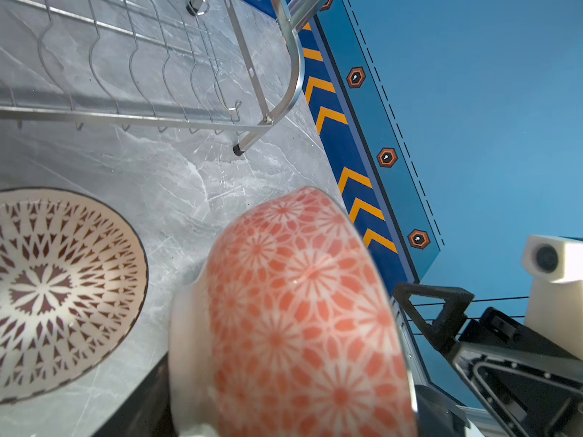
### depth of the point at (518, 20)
Around 16.9 in.

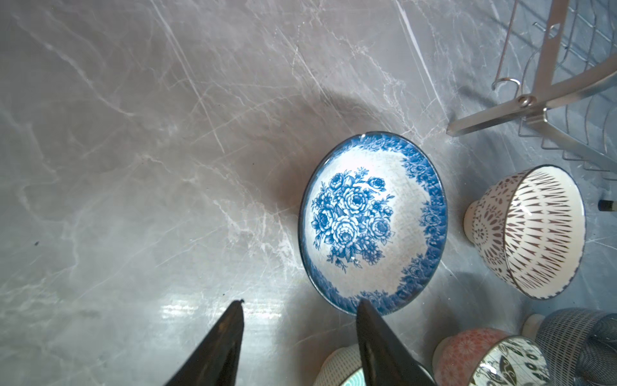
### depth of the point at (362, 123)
Around 8.1 in.

